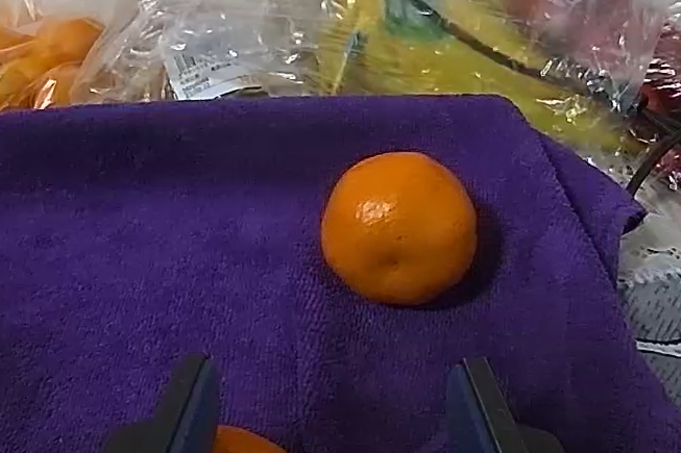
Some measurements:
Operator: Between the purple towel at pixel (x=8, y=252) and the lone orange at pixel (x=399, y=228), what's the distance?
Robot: 0.139m
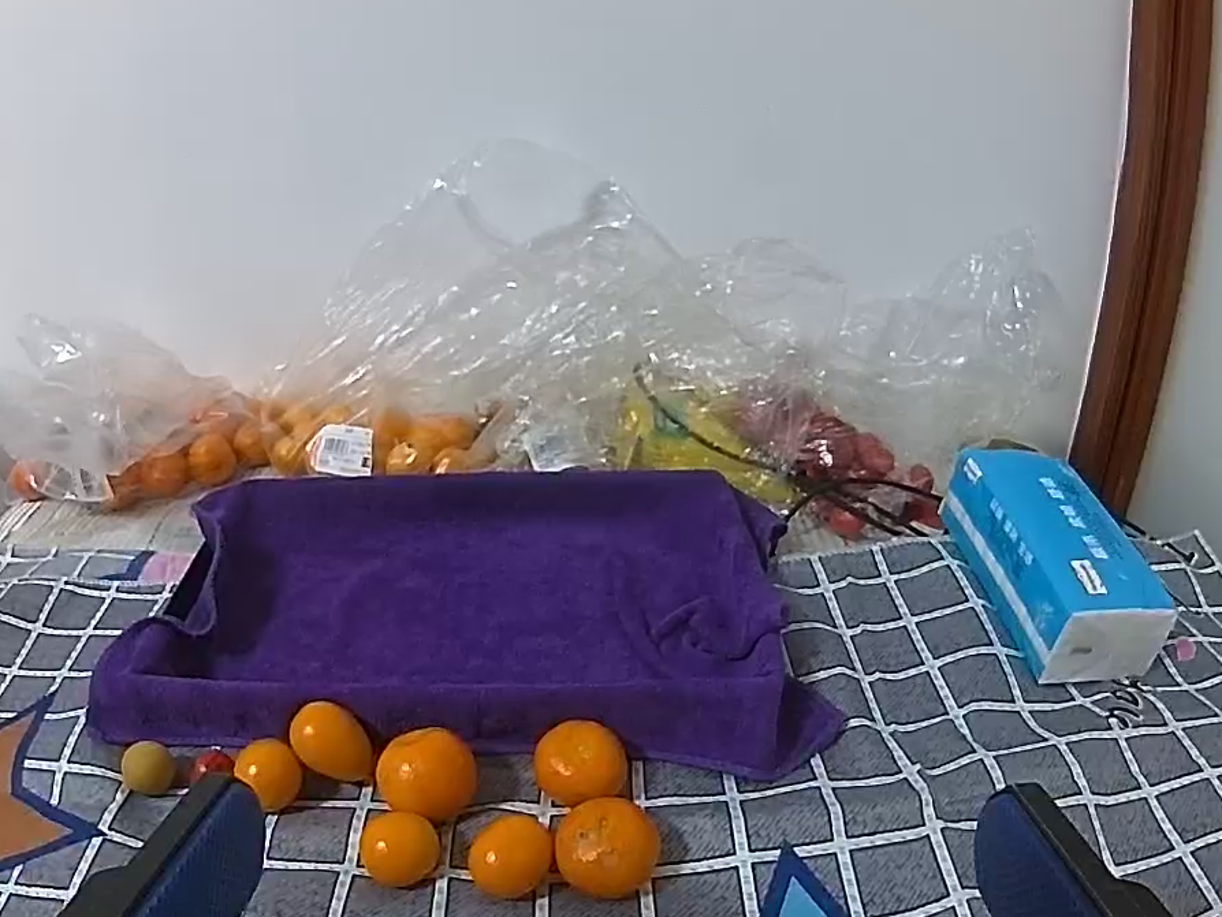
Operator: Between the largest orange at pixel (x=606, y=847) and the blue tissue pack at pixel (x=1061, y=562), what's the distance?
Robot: 0.288m
